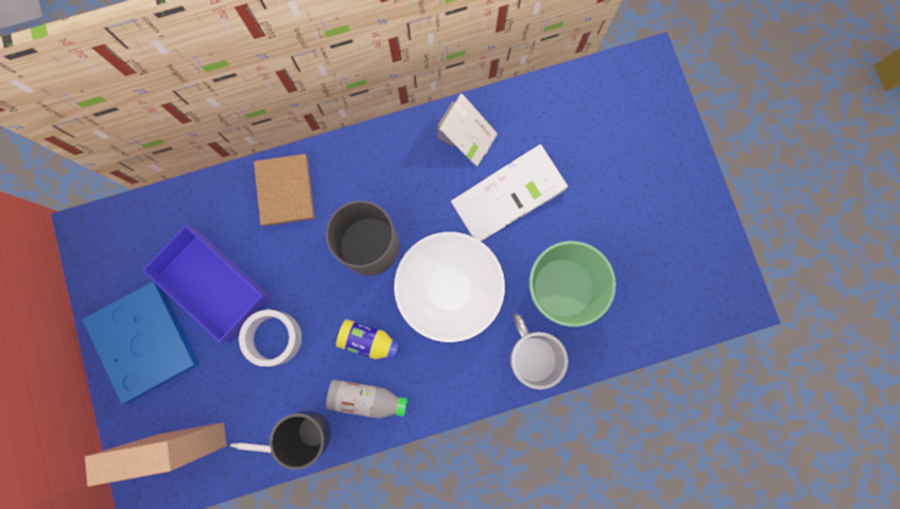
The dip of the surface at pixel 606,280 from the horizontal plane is 81°.
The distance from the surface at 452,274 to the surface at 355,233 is 0.19m.
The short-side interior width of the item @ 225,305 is 0.10m.
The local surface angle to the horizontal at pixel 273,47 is 90°.
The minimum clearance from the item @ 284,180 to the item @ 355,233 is 0.06m.
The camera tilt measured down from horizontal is 81°.
